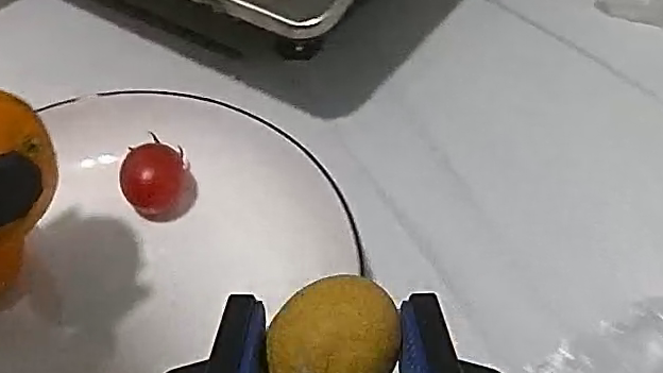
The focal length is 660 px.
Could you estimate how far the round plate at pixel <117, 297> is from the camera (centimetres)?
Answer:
21.9 centimetres
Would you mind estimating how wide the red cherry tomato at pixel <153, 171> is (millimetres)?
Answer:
26 millimetres
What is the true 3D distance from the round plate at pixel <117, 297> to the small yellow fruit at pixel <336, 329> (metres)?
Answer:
0.136 metres
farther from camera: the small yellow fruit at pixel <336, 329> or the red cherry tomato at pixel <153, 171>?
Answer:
the red cherry tomato
